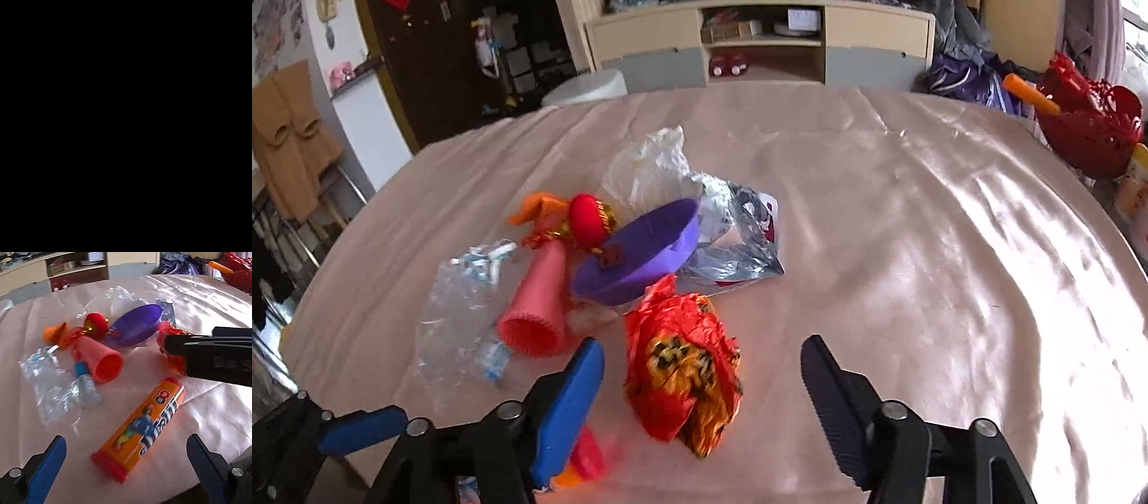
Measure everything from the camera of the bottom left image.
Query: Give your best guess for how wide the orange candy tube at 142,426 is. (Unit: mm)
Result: approx. 27 mm
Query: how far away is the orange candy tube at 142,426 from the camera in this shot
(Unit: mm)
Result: approx. 122 mm
